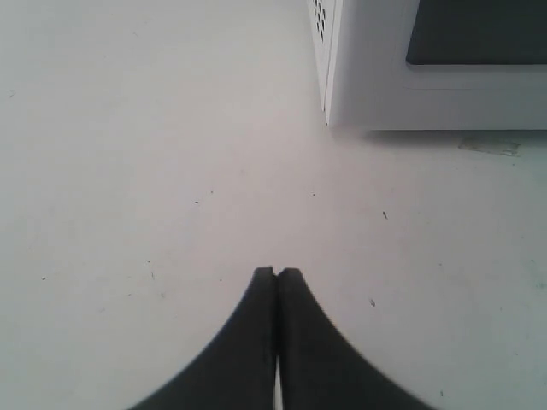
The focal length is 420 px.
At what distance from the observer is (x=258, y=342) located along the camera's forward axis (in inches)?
3.08

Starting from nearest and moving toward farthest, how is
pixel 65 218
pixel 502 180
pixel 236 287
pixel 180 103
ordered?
pixel 236 287 < pixel 65 218 < pixel 502 180 < pixel 180 103

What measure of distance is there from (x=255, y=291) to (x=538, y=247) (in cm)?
26.7

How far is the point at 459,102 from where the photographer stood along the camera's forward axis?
0.330 m

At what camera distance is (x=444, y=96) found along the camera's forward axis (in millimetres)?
326

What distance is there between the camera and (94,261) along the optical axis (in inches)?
10.69

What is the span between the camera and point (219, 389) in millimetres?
64

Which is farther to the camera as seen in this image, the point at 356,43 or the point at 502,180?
the point at 502,180

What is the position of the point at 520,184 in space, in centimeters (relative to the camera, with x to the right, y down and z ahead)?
(19.9, -0.2, 34.0)

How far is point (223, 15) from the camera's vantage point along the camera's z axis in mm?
587

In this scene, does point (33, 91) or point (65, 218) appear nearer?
point (65, 218)

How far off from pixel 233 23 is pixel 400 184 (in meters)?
0.353

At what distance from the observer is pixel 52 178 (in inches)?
13.02

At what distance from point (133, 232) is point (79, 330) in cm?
7.3

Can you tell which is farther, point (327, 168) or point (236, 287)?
point (327, 168)

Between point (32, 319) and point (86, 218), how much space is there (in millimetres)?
79

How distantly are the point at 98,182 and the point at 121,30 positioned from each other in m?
0.293

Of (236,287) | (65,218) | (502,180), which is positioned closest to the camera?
(236,287)

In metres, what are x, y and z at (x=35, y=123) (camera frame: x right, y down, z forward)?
(-0.214, -0.057, 0.384)

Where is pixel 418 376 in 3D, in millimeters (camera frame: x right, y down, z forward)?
(76, 99, 221)

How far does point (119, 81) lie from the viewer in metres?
0.445

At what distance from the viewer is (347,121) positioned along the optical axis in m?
0.341

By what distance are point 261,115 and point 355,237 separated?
16.6 cm
